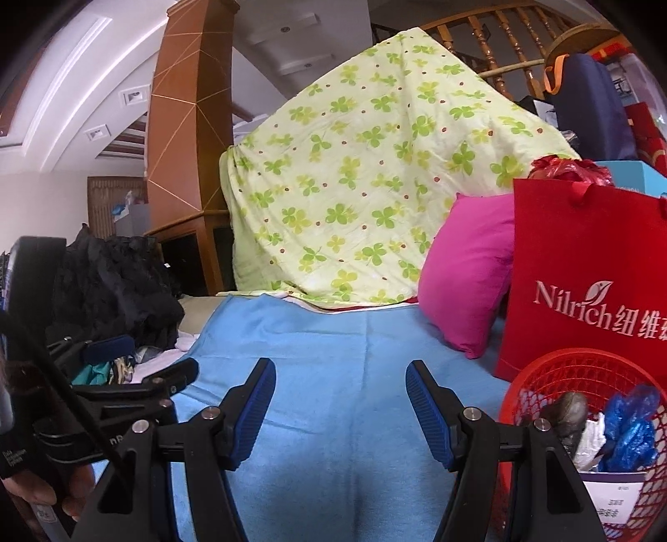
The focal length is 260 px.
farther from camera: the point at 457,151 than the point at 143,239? no
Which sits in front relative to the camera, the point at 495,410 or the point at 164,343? point at 495,410
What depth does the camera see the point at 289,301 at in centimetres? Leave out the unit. 84.2
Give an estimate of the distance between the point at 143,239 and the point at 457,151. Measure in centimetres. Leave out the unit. 132.8
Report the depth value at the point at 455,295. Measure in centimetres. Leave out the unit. 49.5
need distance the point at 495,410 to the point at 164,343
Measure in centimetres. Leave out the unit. 90.0
